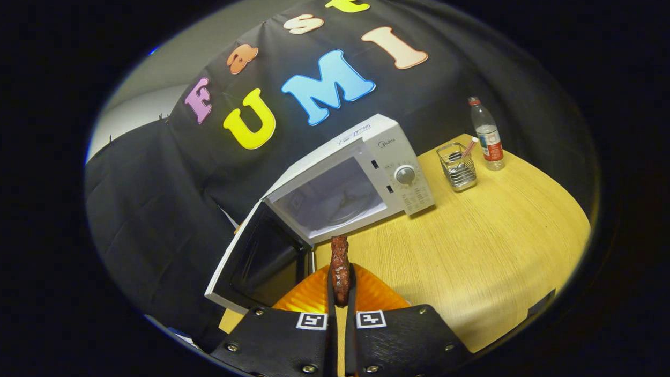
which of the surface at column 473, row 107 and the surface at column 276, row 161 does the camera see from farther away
The surface at column 276, row 161
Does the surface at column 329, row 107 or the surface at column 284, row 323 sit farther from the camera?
The surface at column 329, row 107
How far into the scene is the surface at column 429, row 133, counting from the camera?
About 59.0 cm
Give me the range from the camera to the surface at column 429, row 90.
About 48.9 cm
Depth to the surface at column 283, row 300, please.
About 8.0 cm
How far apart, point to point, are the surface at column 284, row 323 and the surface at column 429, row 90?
About 75.7 cm
